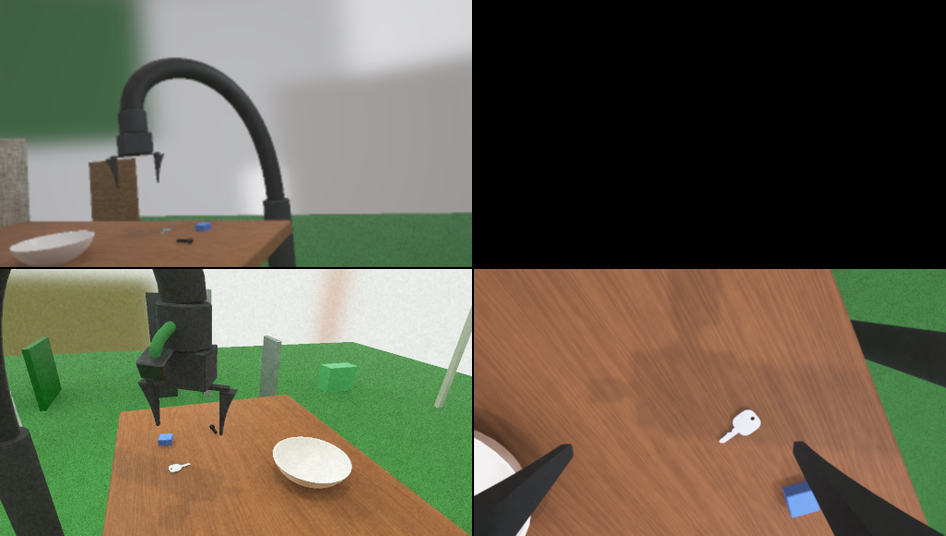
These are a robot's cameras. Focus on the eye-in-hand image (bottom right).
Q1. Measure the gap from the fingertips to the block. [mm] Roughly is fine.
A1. 190 mm

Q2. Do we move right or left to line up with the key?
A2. Right

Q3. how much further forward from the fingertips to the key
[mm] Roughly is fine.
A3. 119 mm

